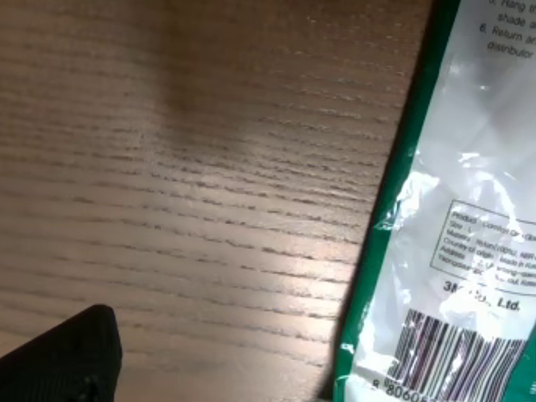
For the barcode, the width is 36mm.
